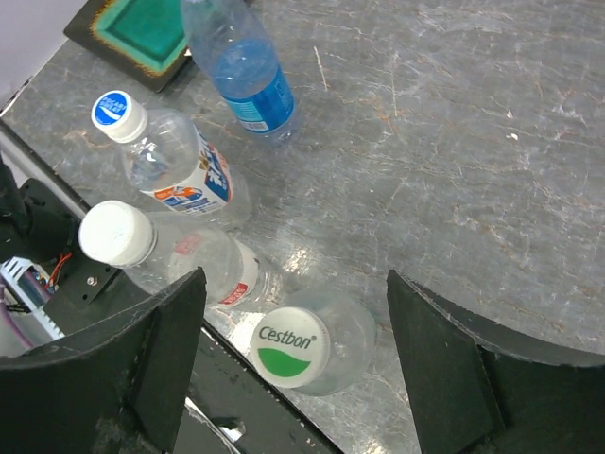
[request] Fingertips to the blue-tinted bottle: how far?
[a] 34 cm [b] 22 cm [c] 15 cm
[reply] [b] 22 cm
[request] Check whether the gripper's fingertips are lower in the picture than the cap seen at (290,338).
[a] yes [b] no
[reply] [b] no
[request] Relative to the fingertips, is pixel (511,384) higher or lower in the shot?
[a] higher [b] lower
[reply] [b] lower
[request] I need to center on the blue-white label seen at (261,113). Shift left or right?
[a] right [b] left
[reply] [b] left
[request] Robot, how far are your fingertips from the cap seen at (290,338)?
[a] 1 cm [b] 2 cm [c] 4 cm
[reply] [b] 2 cm
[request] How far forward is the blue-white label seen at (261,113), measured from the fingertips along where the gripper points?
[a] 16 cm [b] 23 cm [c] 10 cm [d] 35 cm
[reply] [b] 23 cm
